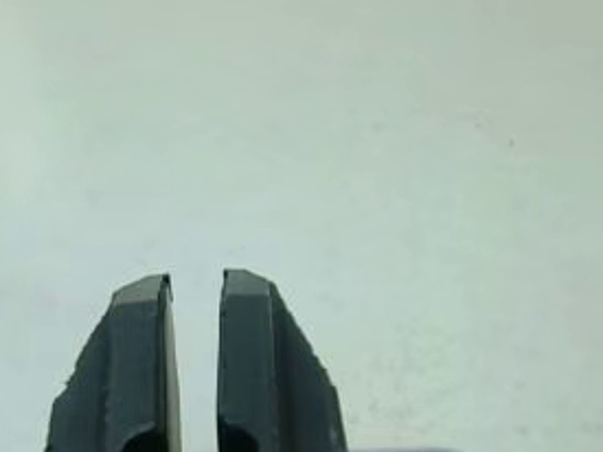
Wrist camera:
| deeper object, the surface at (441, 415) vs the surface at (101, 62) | surface at (101, 62) |
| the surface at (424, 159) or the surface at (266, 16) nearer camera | surface at (424, 159) |
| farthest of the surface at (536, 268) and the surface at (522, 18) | surface at (522, 18) |
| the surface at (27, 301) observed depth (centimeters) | 16.5 |
